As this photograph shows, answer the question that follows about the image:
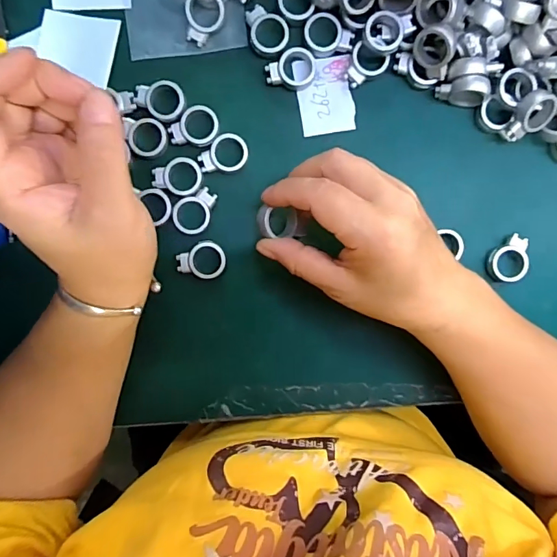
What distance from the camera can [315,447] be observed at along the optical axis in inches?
10.93

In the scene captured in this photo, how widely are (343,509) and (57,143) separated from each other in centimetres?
23.7

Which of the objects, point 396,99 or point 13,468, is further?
point 396,99

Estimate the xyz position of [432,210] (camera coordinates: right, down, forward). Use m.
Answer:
(0.114, -0.051, 0.331)

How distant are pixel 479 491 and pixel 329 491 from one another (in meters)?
0.087

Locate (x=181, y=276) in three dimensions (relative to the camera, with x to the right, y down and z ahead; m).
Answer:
(-0.068, -0.002, 0.315)

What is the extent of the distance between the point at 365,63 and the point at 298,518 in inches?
11.28

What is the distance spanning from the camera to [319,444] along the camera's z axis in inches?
11.11

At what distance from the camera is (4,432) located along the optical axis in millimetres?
258

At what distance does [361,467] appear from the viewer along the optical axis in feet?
0.878

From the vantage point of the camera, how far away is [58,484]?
0.900 ft

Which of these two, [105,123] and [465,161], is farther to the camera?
[465,161]

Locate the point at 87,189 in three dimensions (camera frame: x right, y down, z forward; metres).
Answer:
(-0.083, -0.039, 0.195)

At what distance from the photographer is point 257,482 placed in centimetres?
24.7

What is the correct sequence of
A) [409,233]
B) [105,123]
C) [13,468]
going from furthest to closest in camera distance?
[13,468]
[409,233]
[105,123]

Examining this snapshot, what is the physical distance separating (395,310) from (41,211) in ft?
0.608

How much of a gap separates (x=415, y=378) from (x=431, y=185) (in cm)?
14.2

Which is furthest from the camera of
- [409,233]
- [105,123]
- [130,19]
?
[130,19]

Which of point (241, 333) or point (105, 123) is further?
point (241, 333)

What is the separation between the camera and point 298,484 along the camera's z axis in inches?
9.93

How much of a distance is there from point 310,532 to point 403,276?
140 mm

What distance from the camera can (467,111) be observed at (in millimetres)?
316

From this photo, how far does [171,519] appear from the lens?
0.704 feet
